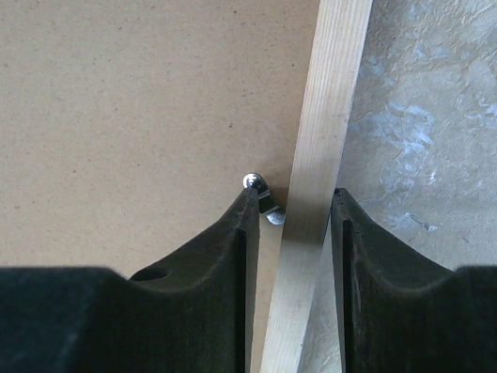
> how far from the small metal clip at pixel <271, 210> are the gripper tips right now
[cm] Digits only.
1.4
